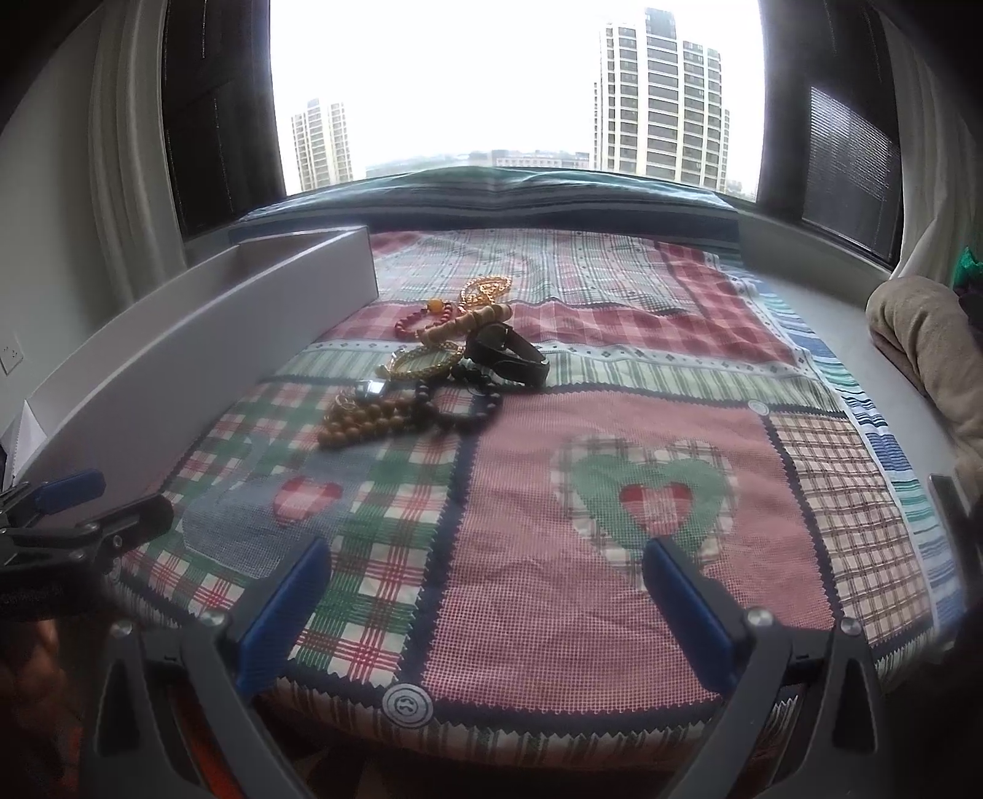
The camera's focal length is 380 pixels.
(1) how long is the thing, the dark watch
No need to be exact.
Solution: 7 cm.
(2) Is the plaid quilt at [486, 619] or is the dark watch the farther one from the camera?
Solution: The dark watch.
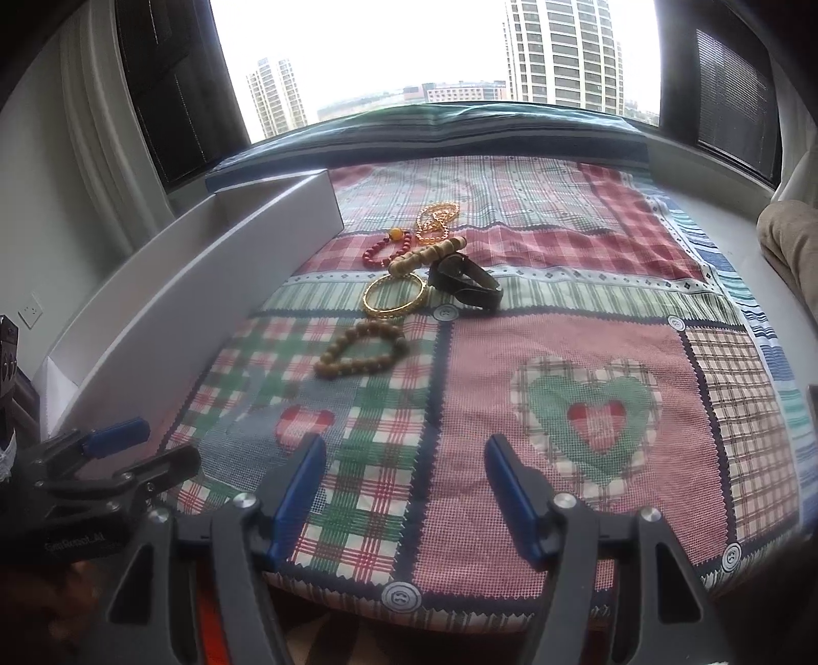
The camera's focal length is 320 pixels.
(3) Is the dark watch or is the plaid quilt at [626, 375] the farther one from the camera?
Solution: The dark watch.
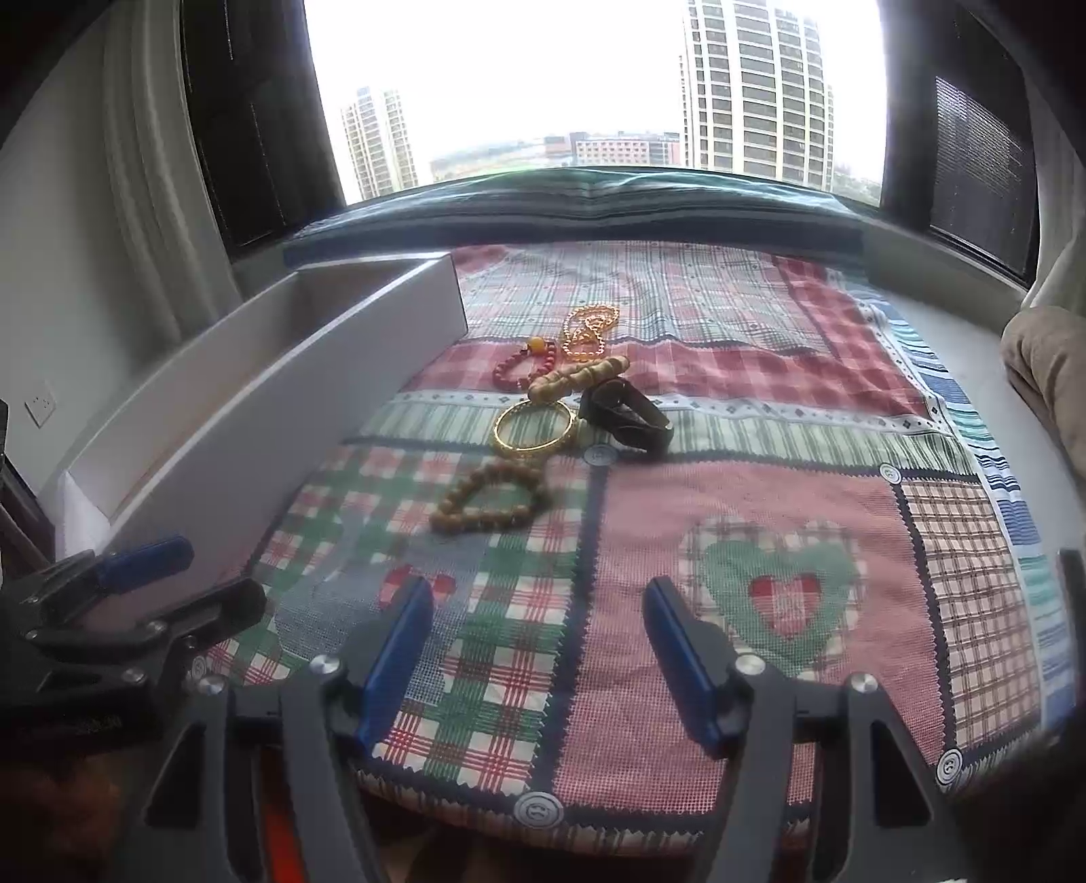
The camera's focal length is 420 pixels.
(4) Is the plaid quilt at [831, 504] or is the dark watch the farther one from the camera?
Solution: The dark watch.
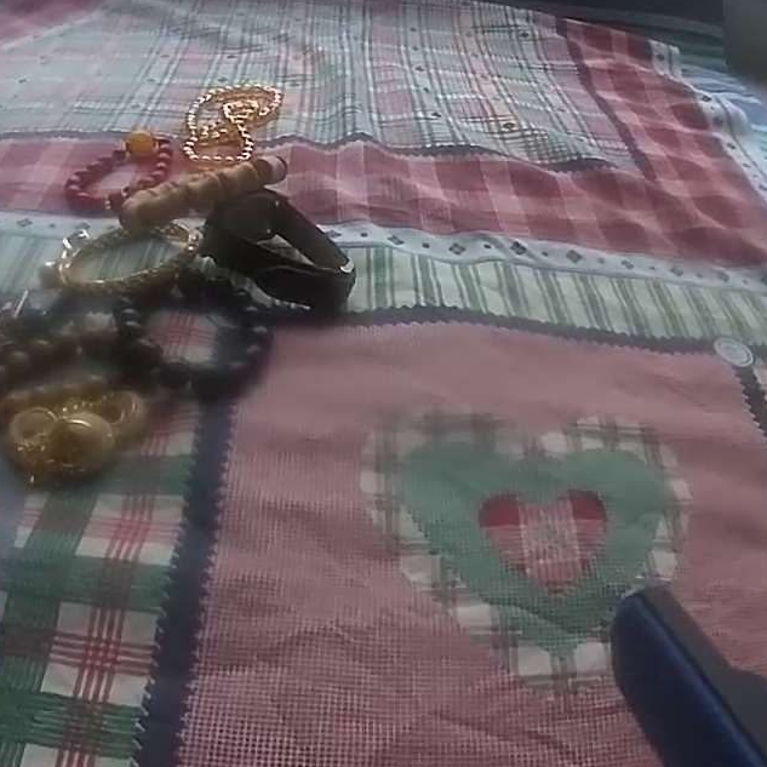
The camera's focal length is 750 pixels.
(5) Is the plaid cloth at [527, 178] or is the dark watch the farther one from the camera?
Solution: The plaid cloth.
